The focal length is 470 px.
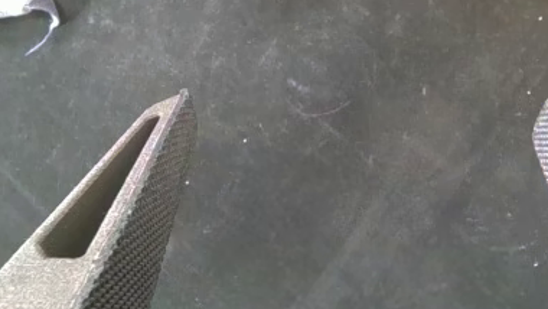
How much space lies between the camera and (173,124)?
122 millimetres

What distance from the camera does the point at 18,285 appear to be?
0.083 meters

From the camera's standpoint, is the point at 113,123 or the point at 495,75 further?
the point at 113,123

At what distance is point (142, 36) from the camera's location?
0.309 metres

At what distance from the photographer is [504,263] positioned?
241mm

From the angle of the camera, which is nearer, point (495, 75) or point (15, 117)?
point (495, 75)

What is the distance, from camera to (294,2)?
277 millimetres

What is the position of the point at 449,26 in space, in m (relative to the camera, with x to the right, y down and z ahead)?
(0.097, -0.071, 0.248)

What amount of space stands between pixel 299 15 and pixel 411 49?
0.070 metres

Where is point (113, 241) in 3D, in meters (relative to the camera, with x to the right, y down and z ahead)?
(-0.029, 0.016, 0.091)

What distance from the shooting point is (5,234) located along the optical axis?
0.342 meters

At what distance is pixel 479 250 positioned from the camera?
0.804 feet

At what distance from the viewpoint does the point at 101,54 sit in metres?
0.318

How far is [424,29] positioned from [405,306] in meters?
0.156

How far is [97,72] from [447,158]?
22.8cm

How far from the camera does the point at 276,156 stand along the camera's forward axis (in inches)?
11.09

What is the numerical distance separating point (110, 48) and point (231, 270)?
0.534 ft

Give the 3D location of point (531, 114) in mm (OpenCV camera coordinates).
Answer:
(137, -21, 235)

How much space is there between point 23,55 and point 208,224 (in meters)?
0.175

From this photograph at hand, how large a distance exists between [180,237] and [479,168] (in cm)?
18.3

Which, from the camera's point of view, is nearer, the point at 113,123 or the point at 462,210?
the point at 462,210
